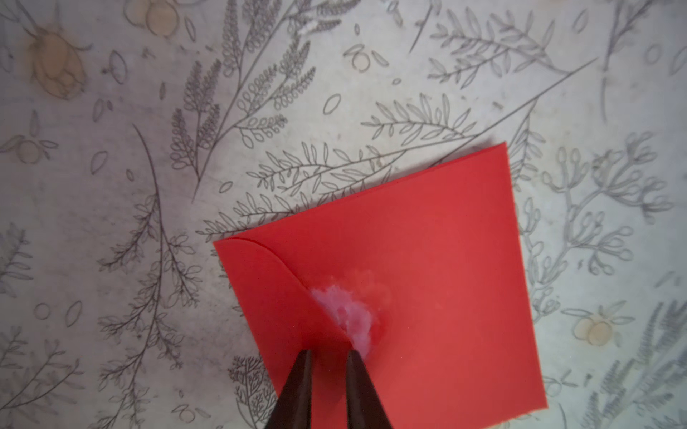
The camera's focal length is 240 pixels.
measured fingertip distance to the envelope at (x=427, y=259):
0.051 m
